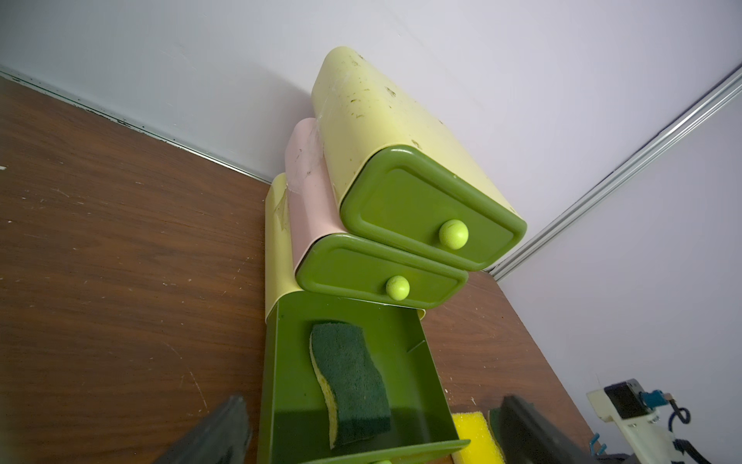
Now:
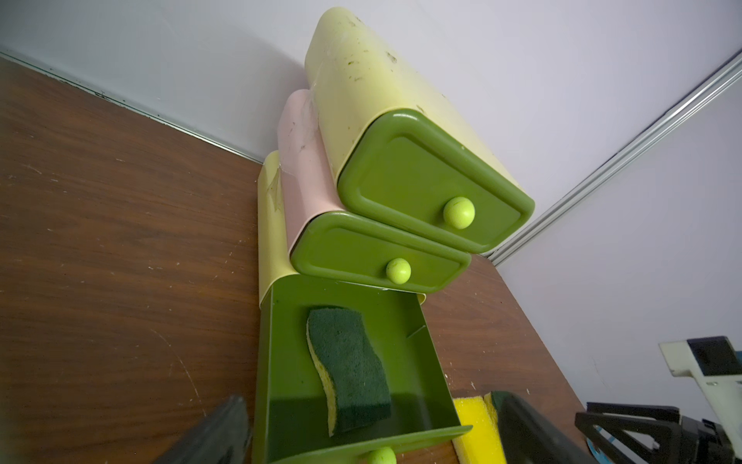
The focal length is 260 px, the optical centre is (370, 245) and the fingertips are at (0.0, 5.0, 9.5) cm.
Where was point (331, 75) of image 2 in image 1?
[335, 110]
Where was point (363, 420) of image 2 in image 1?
[363, 433]
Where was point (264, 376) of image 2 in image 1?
[269, 388]
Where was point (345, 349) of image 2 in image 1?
[346, 363]
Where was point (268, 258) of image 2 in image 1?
[274, 274]
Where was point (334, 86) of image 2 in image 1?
[338, 121]
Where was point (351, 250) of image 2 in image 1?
[353, 268]
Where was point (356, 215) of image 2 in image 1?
[357, 236]
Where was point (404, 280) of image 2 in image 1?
[403, 296]
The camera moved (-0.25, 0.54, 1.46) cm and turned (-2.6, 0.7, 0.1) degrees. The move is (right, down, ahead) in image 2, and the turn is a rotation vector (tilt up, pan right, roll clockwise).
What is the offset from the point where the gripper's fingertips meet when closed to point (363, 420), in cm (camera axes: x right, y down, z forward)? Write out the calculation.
In image 1: (363, 433)
Lens distortion: small
With the camera's turn undone = (363, 433) rotated by (2.6, -0.7, -0.1) degrees = (360, 416)
Disparity in y = 416 − 420 = -4 px, too small to triangulate
Estimated depth ≈ 24.1 cm
Right of the camera ≈ -0.6 cm
Down from the camera ≈ 15.1 cm
From the fingertips = (right, down, depth) − fingertips = (-0.6, 15.1, 24.1) − (0.0, 5.0, 9.5) = (-0.6, 10.1, 14.6) cm
If I closed now, would that point be between the fingertips? no
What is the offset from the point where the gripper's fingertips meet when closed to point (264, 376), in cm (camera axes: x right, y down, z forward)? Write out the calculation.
In image 1: (269, 388)
Lens distortion: small
With the camera's turn undone = (269, 388) rotated by (2.6, -0.7, -0.1) degrees = (268, 374)
Disparity in x = 268 − 264 = 4 px, too small to triangulate
Estimated depth ≈ 19.5 cm
Right of the camera ≈ -7.9 cm
Down from the camera ≈ 9.1 cm
From the fingertips = (right, down, depth) − fingertips = (-7.9, 9.1, 19.5) − (0.0, 5.0, 9.5) = (-7.9, 4.1, 10.0) cm
If I closed now, would that point be between the fingertips? no
